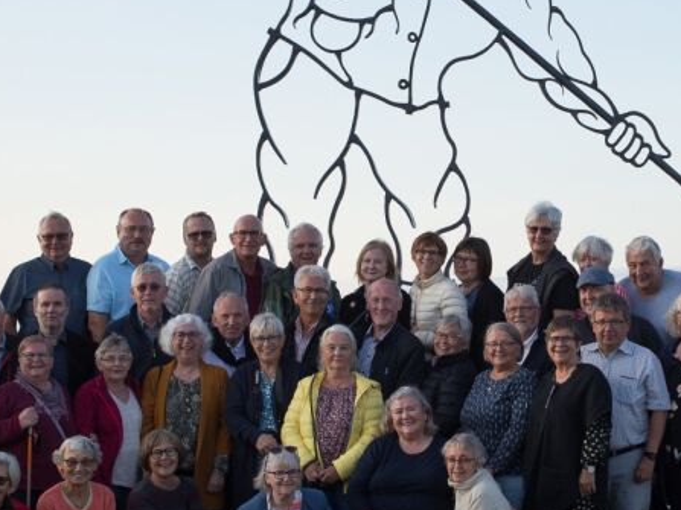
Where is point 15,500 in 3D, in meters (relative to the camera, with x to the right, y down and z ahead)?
(-1.32, 1.00, 5.45)

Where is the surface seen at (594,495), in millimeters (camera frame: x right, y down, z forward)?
(1039, 983, 5400)

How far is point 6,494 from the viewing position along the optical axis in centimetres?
529

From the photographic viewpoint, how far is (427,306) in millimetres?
6040

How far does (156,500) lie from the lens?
219 inches

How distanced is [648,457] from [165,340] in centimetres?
211

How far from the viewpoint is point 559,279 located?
6.02 metres

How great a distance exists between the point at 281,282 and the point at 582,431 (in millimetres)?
1655

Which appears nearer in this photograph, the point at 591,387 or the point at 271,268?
the point at 591,387

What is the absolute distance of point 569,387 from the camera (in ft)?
17.7

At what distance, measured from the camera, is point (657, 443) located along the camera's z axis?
5478mm

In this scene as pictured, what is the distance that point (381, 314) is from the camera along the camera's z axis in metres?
5.81

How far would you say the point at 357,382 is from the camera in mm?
5634

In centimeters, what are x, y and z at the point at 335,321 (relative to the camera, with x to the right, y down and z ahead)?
(-2, 31, 616)

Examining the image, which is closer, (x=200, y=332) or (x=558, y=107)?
(x=200, y=332)

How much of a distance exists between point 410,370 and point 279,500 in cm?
80

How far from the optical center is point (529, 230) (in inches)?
242

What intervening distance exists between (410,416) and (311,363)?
65 centimetres

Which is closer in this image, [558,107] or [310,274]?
[310,274]

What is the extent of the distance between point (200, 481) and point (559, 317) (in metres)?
1.70

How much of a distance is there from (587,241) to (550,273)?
9.8 inches
